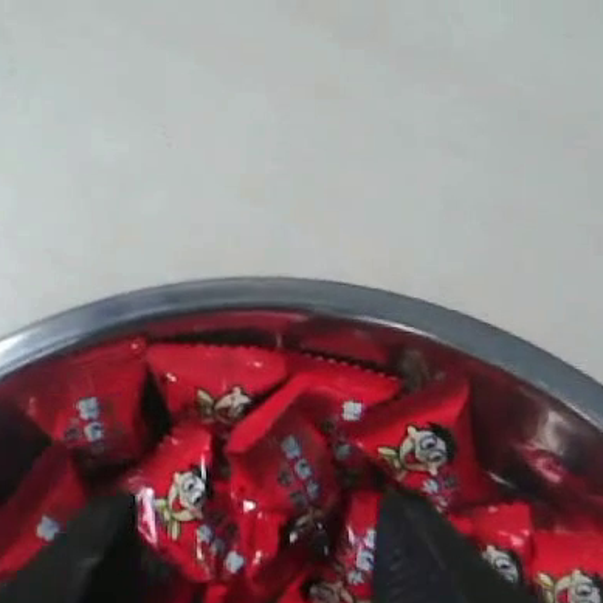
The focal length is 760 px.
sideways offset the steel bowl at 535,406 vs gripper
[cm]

right by 5.8

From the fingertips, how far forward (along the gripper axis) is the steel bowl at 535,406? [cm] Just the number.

4.4

